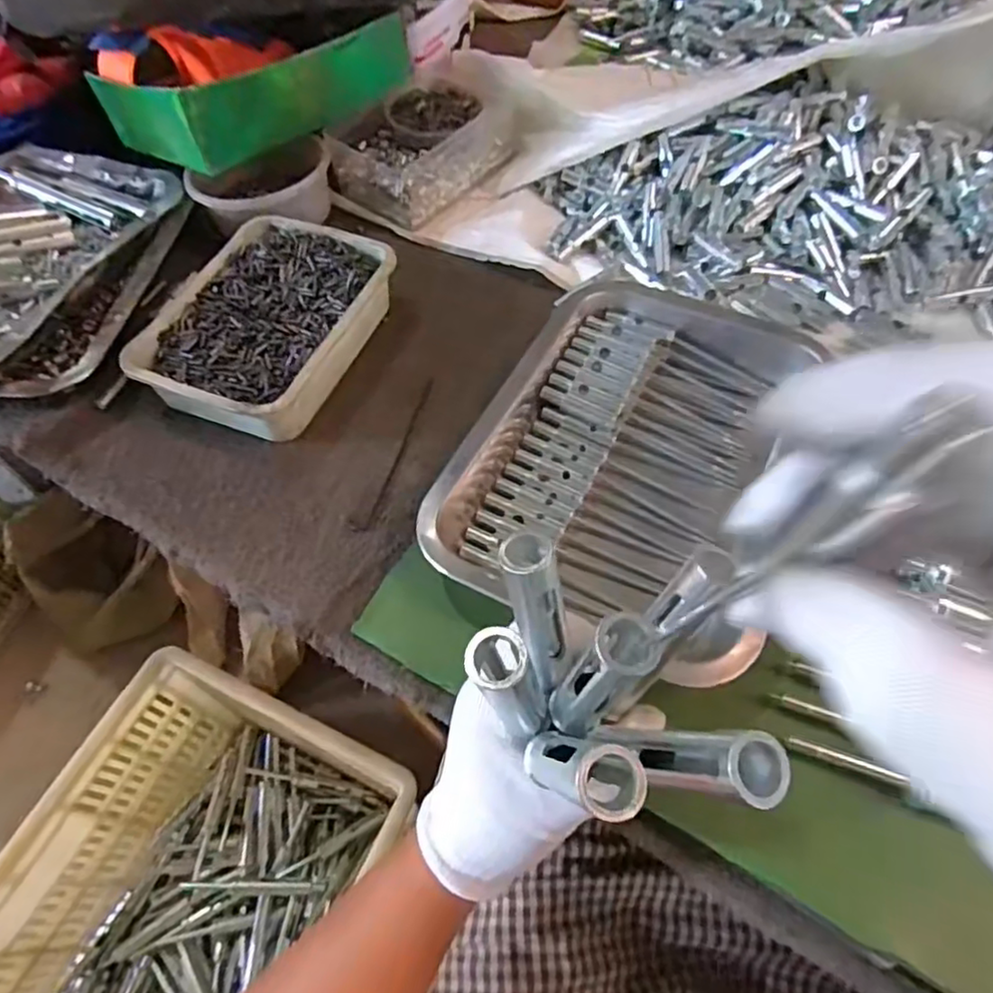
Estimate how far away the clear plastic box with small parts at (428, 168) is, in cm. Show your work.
Opposite edges: (343, 197), (504, 103)
Physical size ≈ 16.5 cm
Apparent size = √((504 − 343)² + (197 − 103)²) = 186 px
Focal length ≈ 640 px
Distance = focal length × physical size / apparent size = 640 × 16.5 / 186 = 56.8 cm
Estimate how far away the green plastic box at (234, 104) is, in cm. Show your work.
Opposite edges: (115, 133), (412, 71)
Physical size ≈ 25.6 cm
Apparent size = √((412 − 115)² + (133 − 71)²) = 303 px
Distance = focal length × physical size / apparent size = 640 × 25.6 / 303 = 54.1 cm
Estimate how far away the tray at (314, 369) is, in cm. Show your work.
Opposite edges: (329, 227), (195, 416)
Physical size ≈ 16.6 cm
Apparent size = √((329 − 195)² + (416 − 227)²) = 232 px
Distance = focal length × physical size / apparent size = 640 × 16.6 / 232 = 45.8 cm
